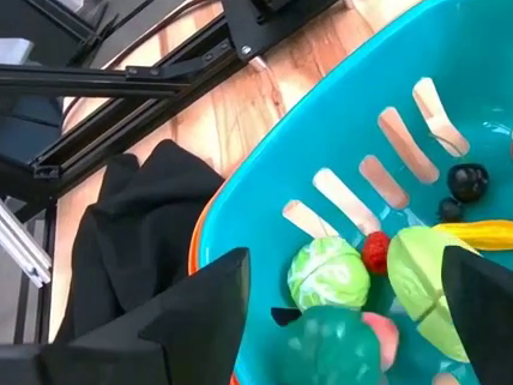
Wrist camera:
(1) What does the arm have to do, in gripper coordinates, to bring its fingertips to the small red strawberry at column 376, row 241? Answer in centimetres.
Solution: Right by 2.8 cm, down by 5.8 cm, forward by 12.7 cm.
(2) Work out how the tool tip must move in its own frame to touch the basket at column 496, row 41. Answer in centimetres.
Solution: Right by 8.6 cm, up by 6.1 cm, forward by 12.8 cm.
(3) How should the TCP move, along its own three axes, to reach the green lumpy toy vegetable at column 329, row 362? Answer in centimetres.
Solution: Left by 0.4 cm, down by 8.3 cm, forward by 4.9 cm.
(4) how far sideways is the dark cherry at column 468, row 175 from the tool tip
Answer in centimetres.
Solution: Right by 8.0 cm.
